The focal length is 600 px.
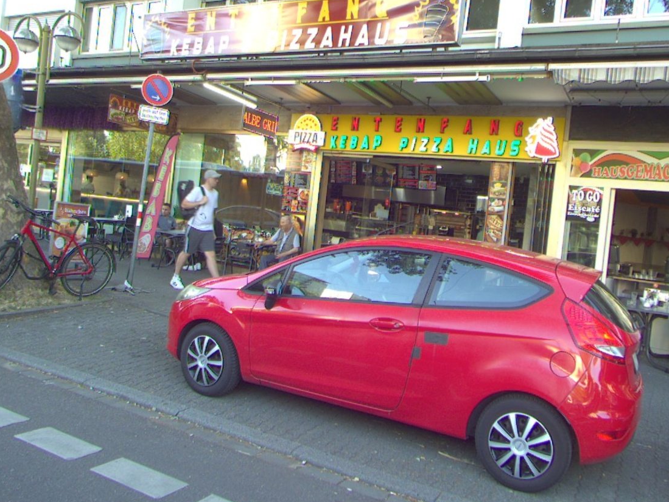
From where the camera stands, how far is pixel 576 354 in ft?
12.1

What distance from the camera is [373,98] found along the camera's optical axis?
10409 millimetres

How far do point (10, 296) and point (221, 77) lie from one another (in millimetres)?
4559

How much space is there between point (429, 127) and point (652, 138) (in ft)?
11.0

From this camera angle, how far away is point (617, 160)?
345 inches

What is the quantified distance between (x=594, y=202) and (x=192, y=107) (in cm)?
830

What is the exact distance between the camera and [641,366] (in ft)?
13.7

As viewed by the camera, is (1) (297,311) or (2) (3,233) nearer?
(1) (297,311)

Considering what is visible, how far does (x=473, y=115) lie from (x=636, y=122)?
7.95 ft

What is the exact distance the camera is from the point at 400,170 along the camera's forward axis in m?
14.0

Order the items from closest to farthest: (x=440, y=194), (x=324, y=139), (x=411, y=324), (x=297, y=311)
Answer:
1. (x=411, y=324)
2. (x=297, y=311)
3. (x=324, y=139)
4. (x=440, y=194)

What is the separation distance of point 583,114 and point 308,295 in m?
6.23

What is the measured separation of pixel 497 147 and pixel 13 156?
22.5 feet

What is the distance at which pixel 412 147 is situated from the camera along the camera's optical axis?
10191 mm

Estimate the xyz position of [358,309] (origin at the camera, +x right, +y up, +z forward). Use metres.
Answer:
(0.17, -0.40, 4.31)

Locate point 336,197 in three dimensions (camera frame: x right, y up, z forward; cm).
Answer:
(6, 153, 1789)

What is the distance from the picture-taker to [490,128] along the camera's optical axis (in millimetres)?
9588

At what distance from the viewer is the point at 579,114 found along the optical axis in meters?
8.99

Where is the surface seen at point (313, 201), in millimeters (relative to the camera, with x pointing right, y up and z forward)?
(-386, 904, 11292)

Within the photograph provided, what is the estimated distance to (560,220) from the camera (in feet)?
29.8

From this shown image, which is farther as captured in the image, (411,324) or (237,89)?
(237,89)

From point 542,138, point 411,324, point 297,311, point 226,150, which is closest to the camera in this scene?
point 411,324

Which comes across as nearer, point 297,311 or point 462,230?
point 297,311
